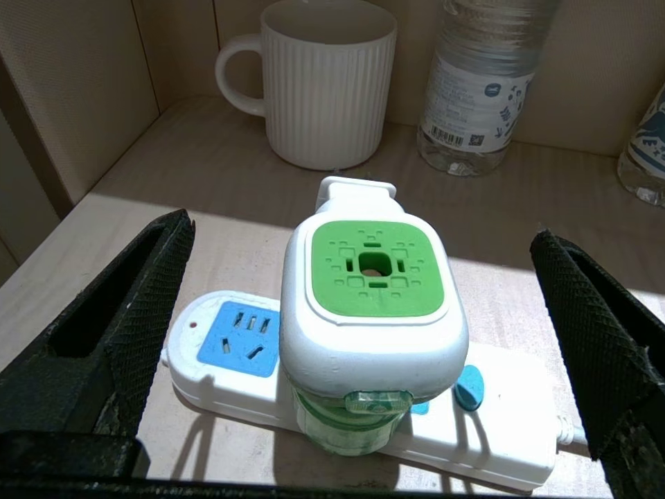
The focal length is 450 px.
* **camera range to the power strip @ <228, 367>:** 17.5 centimeters
* **the surface at <601, 360> depth (from camera):** 9.1 centimeters
* **measured distance the power strip @ <228, 367> to the surface at <287, 425>:** 3.4 centimeters
* **nearer the camera, the surface at <494, 229> or the surface at <287, 425>:** the surface at <287, 425>
* **camera range to the surface at <335, 223>:** 12.8 centimeters
* **depth at the surface at <334, 416>:** 12.7 centimeters
* **depth reading for the surface at <655, 145>:** 29.4 centimeters
